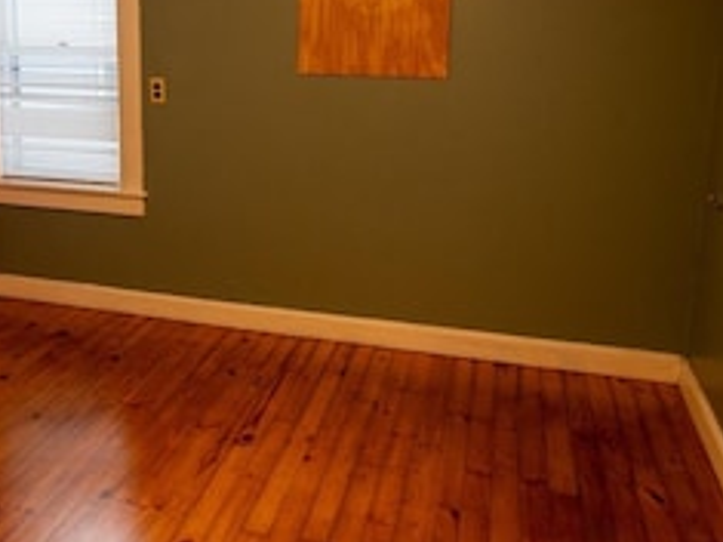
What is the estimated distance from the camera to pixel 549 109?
3.76m

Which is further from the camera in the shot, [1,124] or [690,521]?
[1,124]

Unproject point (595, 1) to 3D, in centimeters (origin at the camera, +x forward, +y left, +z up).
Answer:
(361, -93, 113)

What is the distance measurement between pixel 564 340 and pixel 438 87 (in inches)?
49.3

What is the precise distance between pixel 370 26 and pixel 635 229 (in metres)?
1.41

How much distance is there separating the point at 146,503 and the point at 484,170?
2055 mm

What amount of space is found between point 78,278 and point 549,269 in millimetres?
2359

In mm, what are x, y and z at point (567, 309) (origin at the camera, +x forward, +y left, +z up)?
(4000, -851, -140)

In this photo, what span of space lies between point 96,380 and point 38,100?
5.21 ft

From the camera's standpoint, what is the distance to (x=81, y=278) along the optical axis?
4.34 m

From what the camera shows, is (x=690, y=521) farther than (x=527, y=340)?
No

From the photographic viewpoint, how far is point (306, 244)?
13.4 feet

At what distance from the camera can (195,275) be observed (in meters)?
4.24

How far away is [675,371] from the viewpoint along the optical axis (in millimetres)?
4000

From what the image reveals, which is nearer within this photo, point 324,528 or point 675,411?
point 324,528

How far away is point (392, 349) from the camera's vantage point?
414 cm

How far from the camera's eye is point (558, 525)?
9.64 ft

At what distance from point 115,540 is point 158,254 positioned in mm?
1923

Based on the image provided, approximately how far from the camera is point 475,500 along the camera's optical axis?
302 cm

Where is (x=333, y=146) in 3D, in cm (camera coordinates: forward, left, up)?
(393, 15, 60)

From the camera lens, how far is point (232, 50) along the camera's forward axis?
3867 millimetres
